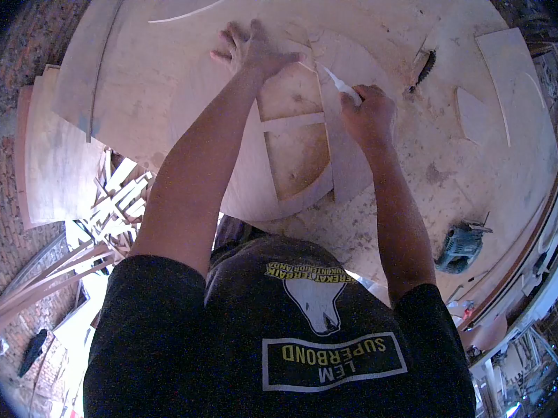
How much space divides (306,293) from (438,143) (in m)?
0.498

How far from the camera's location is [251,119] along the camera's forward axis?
16.17 inches

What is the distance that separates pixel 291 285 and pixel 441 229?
0.563 m

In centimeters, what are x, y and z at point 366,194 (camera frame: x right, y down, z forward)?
(20.8, -3.4, 48.3)

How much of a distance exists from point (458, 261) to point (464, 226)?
0.437 feet

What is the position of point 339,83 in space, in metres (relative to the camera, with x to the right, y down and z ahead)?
(0.110, -0.233, 0.338)

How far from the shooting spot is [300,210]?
1.633 feet

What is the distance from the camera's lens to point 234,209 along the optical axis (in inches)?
19.21

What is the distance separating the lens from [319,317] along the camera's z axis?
210 mm

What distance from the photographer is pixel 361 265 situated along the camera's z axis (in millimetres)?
573

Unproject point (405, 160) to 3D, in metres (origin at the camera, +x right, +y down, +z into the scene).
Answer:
(0.306, -0.119, 0.444)

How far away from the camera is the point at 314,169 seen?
0.461 m

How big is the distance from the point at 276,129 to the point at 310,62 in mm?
161

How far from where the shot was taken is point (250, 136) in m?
0.426

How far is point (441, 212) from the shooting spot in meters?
0.503

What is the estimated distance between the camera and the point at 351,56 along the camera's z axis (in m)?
0.346
